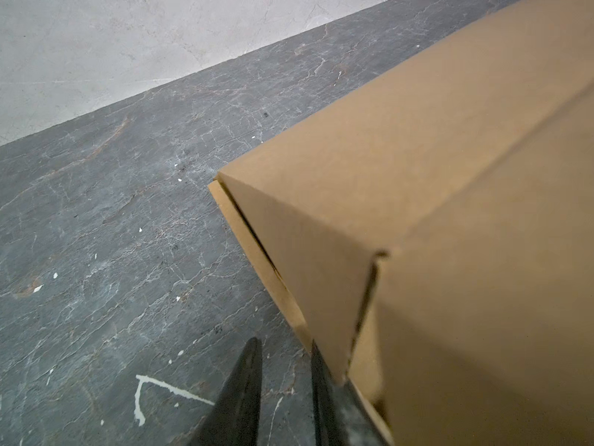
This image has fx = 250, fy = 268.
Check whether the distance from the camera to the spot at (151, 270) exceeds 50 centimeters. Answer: No.
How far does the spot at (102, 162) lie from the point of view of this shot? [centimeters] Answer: Around 28.0 centimeters.
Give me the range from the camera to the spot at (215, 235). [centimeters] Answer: Around 20.3 centimeters.
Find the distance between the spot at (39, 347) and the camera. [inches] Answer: Around 6.7 inches.
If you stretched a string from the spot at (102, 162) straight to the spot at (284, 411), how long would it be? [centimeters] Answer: Around 30.8 centimeters.
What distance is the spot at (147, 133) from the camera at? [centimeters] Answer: Around 29.9 centimeters.
